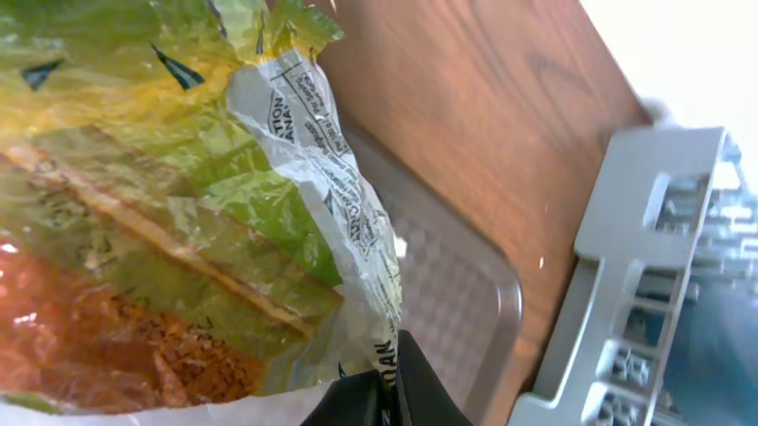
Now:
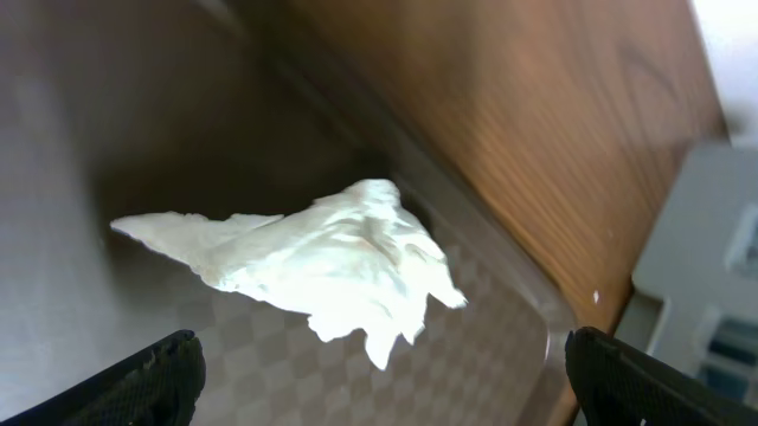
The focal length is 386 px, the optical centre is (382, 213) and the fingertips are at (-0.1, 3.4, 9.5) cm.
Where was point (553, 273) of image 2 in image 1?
[495, 240]
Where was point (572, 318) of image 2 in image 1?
[516, 277]
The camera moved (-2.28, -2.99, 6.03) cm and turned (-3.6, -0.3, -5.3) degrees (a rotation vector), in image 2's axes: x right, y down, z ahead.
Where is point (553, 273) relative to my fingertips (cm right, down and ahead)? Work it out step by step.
Match in image 1: (495, 240)
Lens distortion: small
Without the rotation = (495, 240) rotated by (3.6, 0.3, 5.3) degrees = (495, 226)
Disparity in x = 495 − 553 = -58 px
Pixels from centre = 495 − 382 = 113 px
Depth = (focal length × move right − pixels from centre × move ahead) ÷ disparity = (386 × (-2.28) − 113 × 6.03) ÷ (-58) = (-880.08 − 681.39) ÷ (-58) = -1561.47 ÷ (-58) = 26.9 cm
Right of the camera = (x − centre x) × depth ÷ focal length = (553 − 382) × 26.9 ÷ 386 = 11.9 cm
Down from the camera = (y − centre y) × depth ÷ focal length = (273 − 213) × 26.9 ÷ 386 = 4.2 cm
Offset = (right, down, depth) − fingertips = (11.9, 4.2, 26.9) − (-0.1, 3.4, 9.5) = (12.0, 0.8, 17.4) cm
Between the fingers? no
